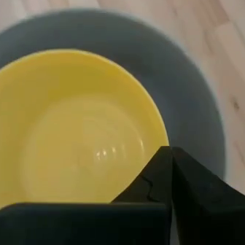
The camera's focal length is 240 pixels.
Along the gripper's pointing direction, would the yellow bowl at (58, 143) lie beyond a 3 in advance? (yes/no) No.
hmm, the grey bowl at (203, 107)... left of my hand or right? Right.
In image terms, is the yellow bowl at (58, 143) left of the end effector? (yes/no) Yes.
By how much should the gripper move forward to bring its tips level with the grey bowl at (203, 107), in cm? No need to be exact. About 4 cm.
